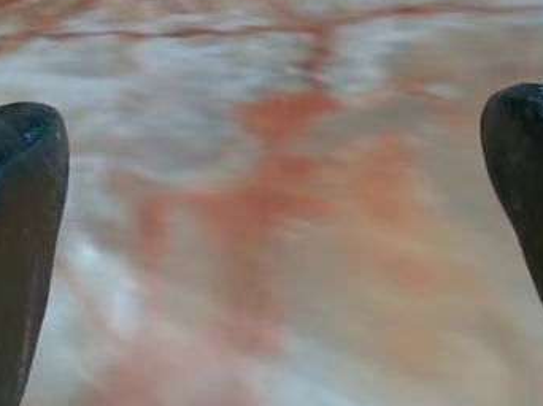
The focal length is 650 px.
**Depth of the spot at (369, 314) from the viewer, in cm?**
24.1cm

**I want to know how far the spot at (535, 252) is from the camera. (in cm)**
9.2cm

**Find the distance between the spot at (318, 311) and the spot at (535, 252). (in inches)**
6.1in

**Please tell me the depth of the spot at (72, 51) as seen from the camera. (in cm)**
43.6cm

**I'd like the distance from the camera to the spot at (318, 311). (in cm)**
24.2cm

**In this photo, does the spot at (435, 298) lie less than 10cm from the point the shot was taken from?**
no

